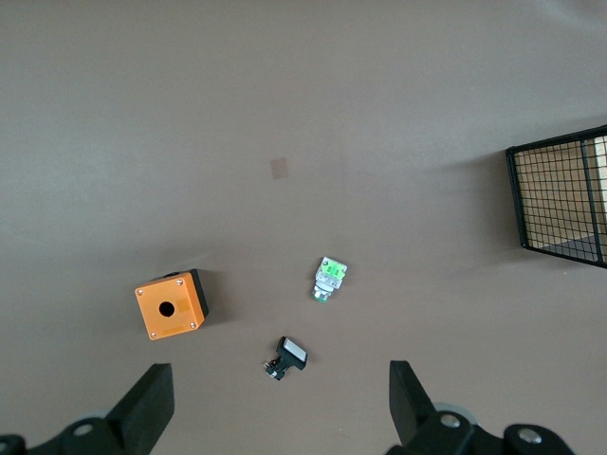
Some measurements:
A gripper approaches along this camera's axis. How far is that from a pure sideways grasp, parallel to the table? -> Approximately 84°
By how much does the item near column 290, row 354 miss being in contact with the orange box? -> Approximately 5 inches
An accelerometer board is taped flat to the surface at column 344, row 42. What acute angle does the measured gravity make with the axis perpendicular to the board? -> Approximately 0°
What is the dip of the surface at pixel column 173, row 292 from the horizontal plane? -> Approximately 1°
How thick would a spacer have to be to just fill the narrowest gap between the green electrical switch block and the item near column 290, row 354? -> Approximately 3 inches
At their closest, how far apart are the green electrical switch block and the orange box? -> Approximately 6 inches
